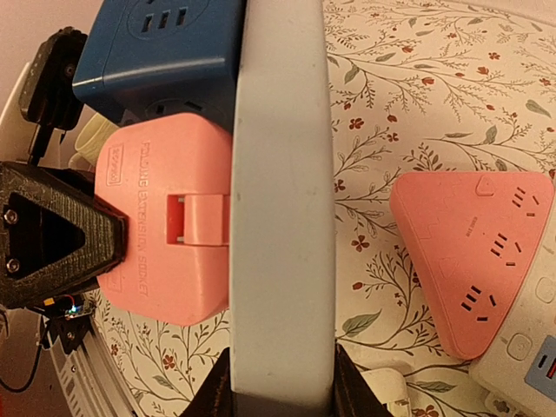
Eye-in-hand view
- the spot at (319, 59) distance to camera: 8.2 cm
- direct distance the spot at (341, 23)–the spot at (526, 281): 45.3 cm
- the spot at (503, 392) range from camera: 11.8 cm
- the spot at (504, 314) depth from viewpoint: 14.1 cm
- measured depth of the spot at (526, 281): 14.2 cm
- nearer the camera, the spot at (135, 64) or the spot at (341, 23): the spot at (135, 64)
